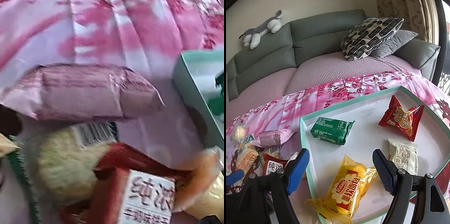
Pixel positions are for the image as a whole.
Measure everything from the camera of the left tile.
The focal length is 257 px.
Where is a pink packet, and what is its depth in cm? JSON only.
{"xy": [81, 93], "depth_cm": 15.2}
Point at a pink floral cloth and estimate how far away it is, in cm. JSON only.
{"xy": [89, 24], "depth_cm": 25.0}
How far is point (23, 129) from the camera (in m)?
0.185
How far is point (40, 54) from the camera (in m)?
0.226
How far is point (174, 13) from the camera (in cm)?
26.6
